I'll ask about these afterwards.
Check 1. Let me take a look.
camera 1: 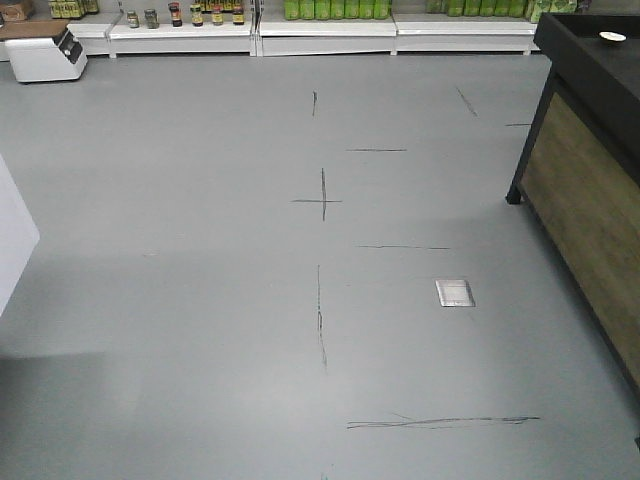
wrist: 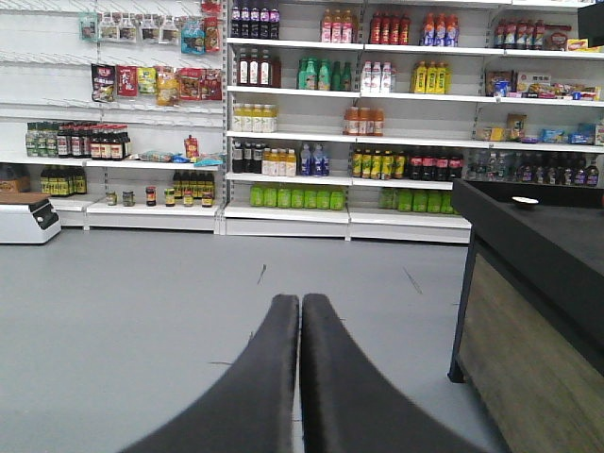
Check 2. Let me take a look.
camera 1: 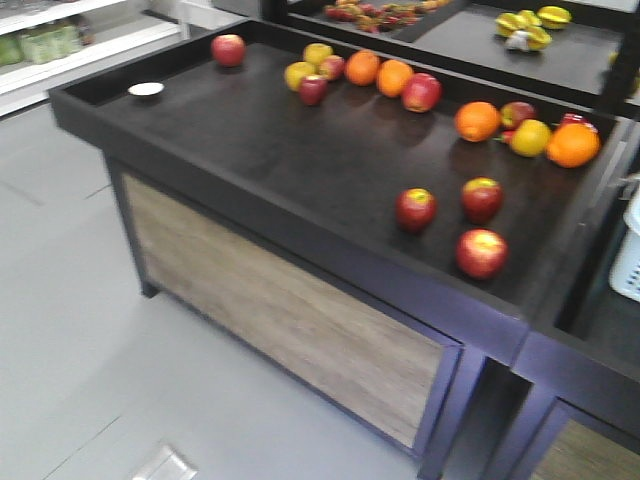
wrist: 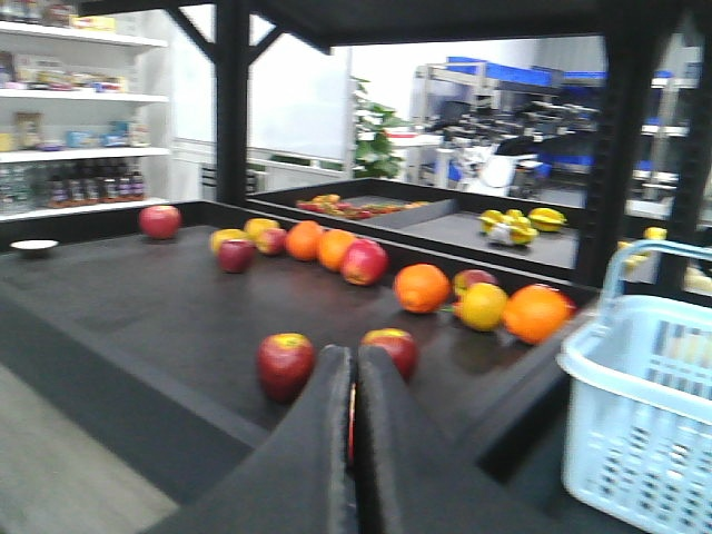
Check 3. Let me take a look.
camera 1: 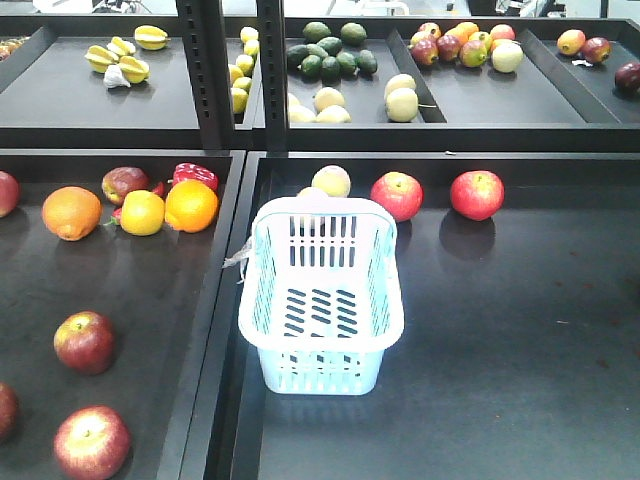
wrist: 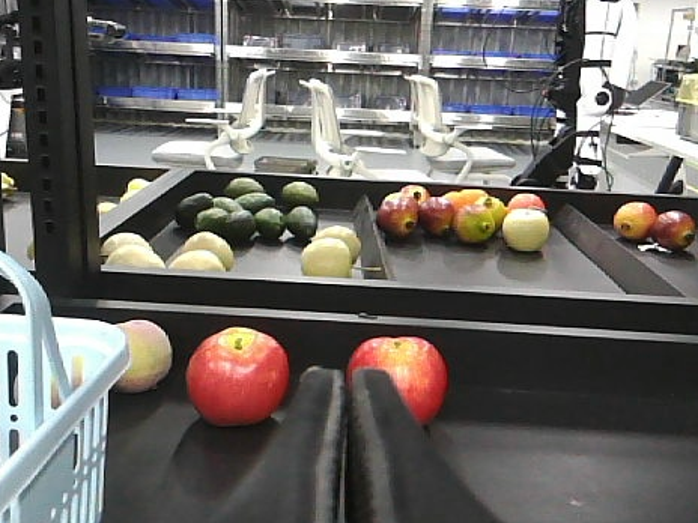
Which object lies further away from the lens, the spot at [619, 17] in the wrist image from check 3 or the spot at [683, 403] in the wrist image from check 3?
spot at [619, 17] in the wrist image from check 3
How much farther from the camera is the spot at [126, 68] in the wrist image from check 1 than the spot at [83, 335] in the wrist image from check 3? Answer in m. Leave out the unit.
2.79
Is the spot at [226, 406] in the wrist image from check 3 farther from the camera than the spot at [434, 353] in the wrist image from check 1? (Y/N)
N
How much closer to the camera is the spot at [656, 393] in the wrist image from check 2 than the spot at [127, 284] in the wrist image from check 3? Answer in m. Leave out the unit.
0.48
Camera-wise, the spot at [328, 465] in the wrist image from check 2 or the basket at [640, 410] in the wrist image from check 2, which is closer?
spot at [328, 465] in the wrist image from check 2
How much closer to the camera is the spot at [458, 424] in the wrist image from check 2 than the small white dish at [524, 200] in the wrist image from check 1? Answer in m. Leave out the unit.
0.99
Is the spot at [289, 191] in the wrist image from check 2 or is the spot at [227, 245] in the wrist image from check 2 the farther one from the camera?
spot at [289, 191] in the wrist image from check 2
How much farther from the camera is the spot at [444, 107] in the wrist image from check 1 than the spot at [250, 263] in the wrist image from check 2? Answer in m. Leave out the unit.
2.20
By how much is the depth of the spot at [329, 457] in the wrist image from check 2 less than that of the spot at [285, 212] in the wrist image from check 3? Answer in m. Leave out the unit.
1.47
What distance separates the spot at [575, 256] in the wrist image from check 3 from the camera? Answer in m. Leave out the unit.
1.35
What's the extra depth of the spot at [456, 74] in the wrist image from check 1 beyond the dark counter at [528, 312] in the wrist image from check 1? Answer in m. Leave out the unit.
2.14
